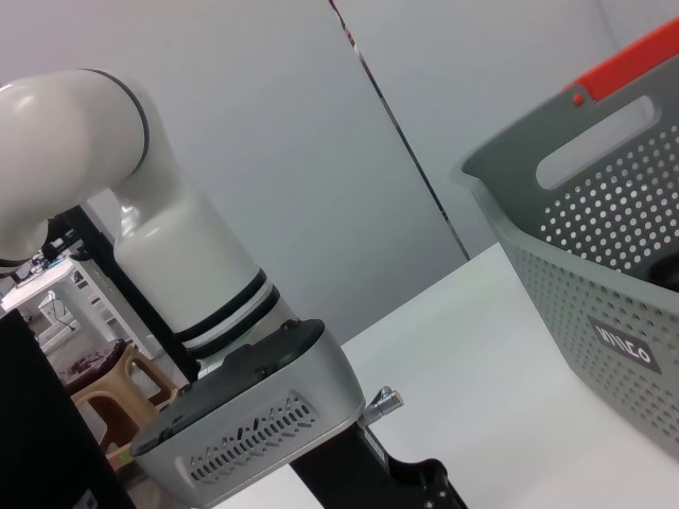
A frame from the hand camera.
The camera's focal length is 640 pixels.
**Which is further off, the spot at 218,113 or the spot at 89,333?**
The spot at 89,333

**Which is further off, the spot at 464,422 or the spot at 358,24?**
The spot at 358,24

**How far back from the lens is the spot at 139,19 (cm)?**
Roughly 76.1 centimetres

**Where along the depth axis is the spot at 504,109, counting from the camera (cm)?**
Roughly 86.8 centimetres

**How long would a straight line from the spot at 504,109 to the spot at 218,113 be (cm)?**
Roughly 37.8 centimetres

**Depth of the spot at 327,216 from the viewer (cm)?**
Roughly 86.8 centimetres

